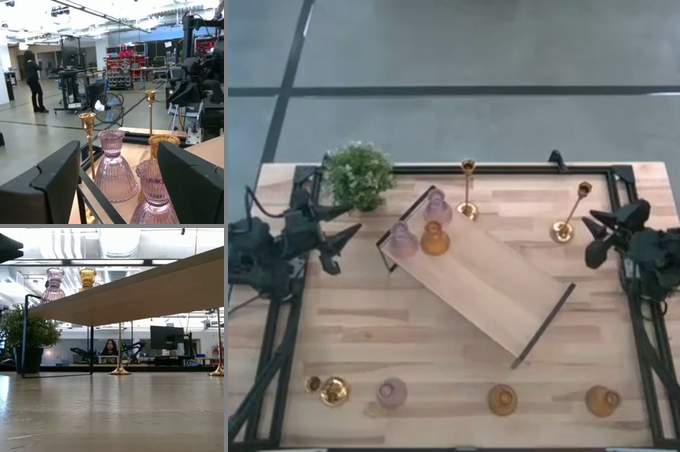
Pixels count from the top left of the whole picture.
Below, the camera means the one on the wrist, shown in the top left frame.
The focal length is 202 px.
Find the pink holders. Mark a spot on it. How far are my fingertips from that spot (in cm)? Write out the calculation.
Where the fingertips would meet: pixel (120, 149), depth ≈ 11.0 cm
Pink holders: pixel (115, 165), depth ≈ 30.3 cm
Forward = object depth − fingertip depth = 30.3 − 11.0 = 19.3 cm
Right of the fingertips ≈ 1.1 cm
Down from the fingertips ≈ 5.8 cm
Straight-line distance = √(forward² + right² + down²) = √(19.3² + 1.1² + 5.8²) = 20.2 cm
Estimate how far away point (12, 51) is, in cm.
503.7
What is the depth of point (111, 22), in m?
4.657
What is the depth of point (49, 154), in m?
2.434
